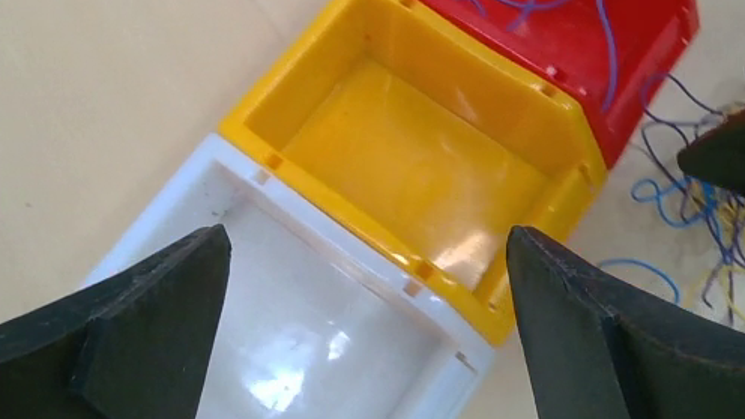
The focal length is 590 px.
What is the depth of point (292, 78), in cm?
30.7
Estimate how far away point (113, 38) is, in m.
0.383
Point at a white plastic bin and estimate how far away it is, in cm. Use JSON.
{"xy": [344, 370], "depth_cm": 33.1}
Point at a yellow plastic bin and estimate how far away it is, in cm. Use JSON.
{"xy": [431, 144], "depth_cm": 37.0}
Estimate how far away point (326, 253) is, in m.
0.349
